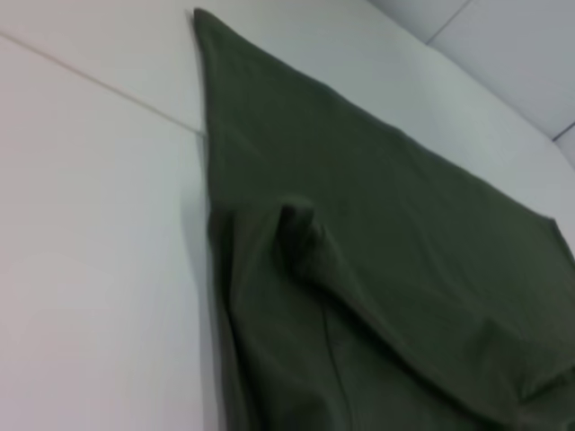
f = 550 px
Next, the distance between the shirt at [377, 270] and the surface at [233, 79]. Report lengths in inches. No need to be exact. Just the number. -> 7
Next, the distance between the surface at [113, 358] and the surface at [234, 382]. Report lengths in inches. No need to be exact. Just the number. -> 2
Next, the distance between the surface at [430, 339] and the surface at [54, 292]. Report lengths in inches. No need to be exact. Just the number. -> 9
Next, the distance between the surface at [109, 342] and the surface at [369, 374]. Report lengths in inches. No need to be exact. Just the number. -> 6
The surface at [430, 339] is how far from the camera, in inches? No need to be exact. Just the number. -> 14
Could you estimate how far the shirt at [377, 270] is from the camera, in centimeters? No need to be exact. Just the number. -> 36
